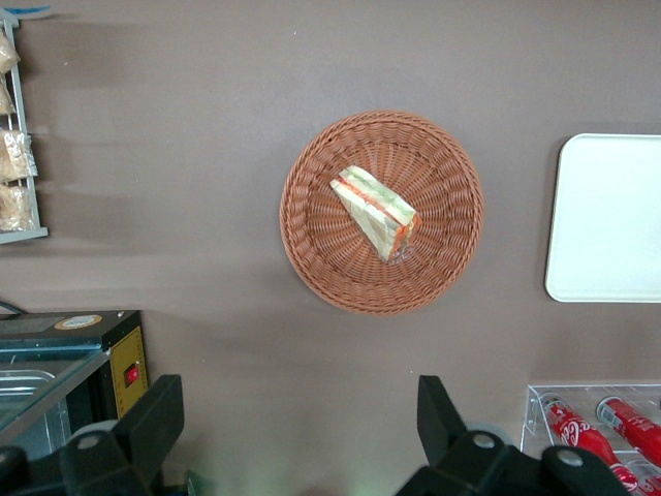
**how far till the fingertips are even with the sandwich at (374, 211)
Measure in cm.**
37

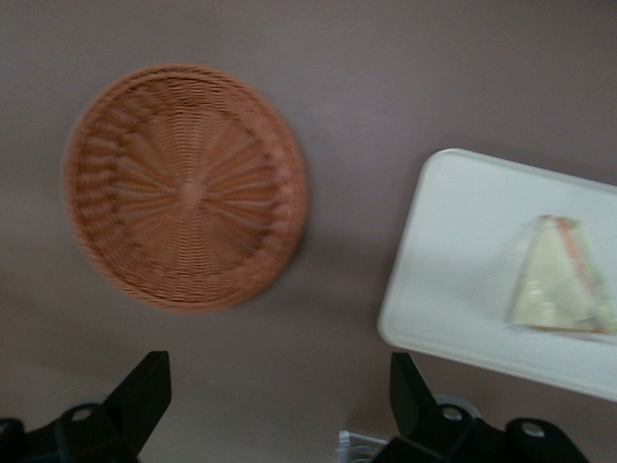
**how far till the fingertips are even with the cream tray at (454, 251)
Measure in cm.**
31

